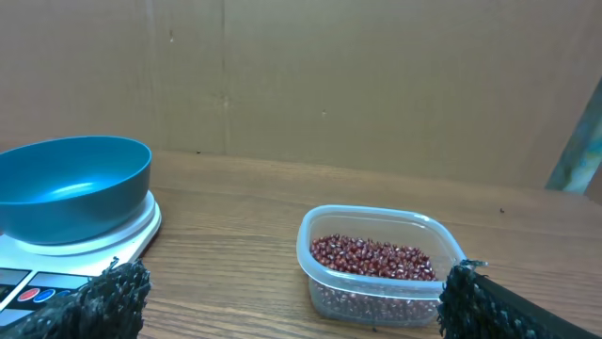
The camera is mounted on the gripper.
What forward advance puts the fingertips level with the blue bowl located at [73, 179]?
Approx. 28.0 cm.

What's the range from the camera to the white scale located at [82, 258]?
Approx. 31.3 cm.

Left or right: where is the blue bowl relative to the jaws?
Left.

Left or right of the claw is the white scale?
Left.

